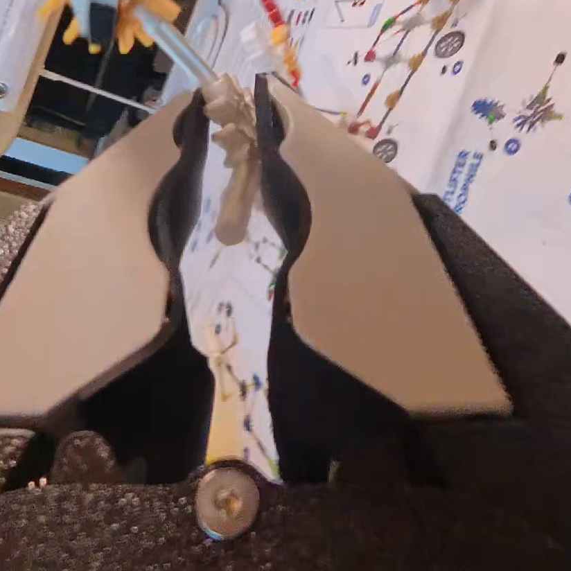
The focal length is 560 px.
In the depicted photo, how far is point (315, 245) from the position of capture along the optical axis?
0.088 meters

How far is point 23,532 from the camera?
0.055m

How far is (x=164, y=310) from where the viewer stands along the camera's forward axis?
3.05 inches

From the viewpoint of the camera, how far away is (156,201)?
0.093 meters

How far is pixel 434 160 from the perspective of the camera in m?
0.239

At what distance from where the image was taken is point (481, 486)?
0.216 ft

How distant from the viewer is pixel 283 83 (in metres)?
0.123

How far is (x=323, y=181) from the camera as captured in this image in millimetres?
100

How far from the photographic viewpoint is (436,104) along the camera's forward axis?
24.1cm
